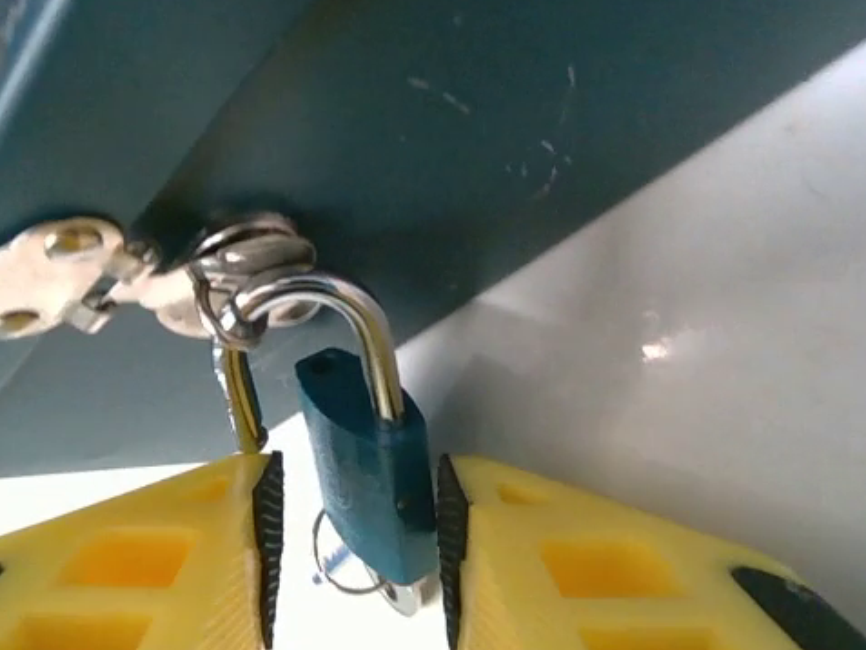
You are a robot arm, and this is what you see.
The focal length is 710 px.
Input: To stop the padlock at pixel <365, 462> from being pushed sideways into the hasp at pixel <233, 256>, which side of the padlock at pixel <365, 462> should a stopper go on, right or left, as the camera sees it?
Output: left
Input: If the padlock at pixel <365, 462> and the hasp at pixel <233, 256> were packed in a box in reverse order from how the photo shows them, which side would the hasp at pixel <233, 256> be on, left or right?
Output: right
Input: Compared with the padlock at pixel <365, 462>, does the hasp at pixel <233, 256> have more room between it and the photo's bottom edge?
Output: yes
